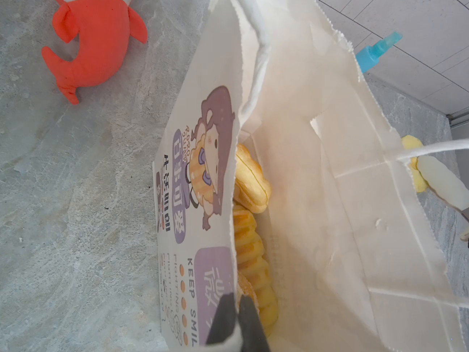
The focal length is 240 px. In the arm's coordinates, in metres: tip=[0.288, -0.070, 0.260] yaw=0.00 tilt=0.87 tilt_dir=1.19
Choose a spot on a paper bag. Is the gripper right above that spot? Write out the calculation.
Paper bag: at (328, 161)
Going straight down, the gripper lands at: (198, 290)
Gap right in the image ≈ 0.124 m
Gap up in the image ≈ 0.091 m
Image right, in the arm's axes = (cos(yaw), sin(yaw)) = (cos(0.00), sin(0.00)) = (1.000, 0.000)
Image up, in the arm's axes = (-sin(yaw), cos(yaw)) = (0.000, 1.000)
Move = gap right × image right + gap up × image up = 0.124 × (1.000, 0.000) + 0.091 × (0.000, 1.000) = (0.124, 0.091) m
New position = tip + move = (0.288, -0.070) + (0.124, 0.091) = (0.412, 0.021) m
Length of the move = √(0.124² + 0.091²) = 0.154 m
Lined up (within 0.02 m)? 0.154 ≥ 0.02, so no
